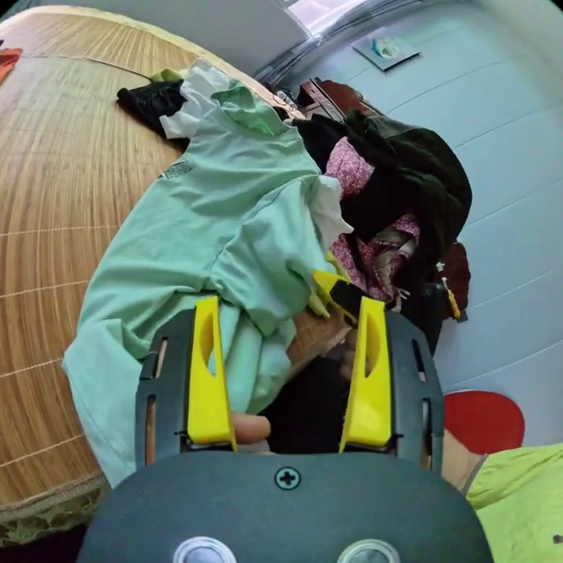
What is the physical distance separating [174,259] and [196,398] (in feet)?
0.827

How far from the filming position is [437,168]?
653 mm

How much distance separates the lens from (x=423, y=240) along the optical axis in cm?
67.3

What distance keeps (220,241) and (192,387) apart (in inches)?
11.90

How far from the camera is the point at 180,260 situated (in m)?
0.288

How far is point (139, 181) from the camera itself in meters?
0.298

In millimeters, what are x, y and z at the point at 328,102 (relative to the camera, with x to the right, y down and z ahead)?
(408, -1613, 1648)

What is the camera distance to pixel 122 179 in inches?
10.83

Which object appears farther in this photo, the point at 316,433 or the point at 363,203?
the point at 363,203

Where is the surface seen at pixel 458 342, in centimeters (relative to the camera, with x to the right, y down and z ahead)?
(147.5, 47.3, 148.2)

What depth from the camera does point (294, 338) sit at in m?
0.418

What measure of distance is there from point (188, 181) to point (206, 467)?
408 mm

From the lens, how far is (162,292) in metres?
0.239

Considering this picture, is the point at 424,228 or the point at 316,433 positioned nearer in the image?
the point at 316,433

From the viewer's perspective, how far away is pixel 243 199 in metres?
0.387

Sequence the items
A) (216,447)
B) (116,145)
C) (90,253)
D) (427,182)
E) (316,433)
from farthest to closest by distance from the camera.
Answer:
(427,182) > (316,433) > (116,145) > (90,253) > (216,447)

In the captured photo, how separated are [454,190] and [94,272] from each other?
3.323 ft

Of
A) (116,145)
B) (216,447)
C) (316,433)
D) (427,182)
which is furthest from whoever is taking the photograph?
(427,182)

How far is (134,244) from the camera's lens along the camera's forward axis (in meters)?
0.249

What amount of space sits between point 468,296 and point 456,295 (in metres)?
0.122

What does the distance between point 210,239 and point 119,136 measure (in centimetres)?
26.5

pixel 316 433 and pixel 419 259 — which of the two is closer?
pixel 316 433

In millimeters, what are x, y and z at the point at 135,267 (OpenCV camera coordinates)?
(-170, -19, 232)
